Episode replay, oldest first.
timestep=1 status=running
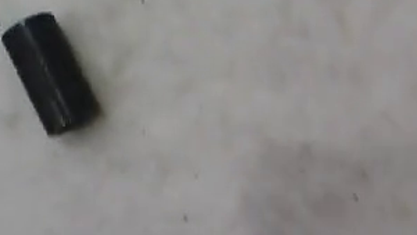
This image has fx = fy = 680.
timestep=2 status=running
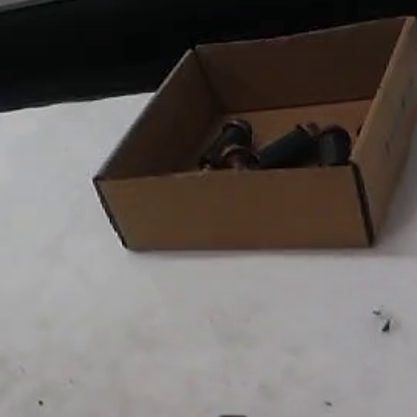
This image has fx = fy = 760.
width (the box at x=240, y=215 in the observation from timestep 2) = 172 mm
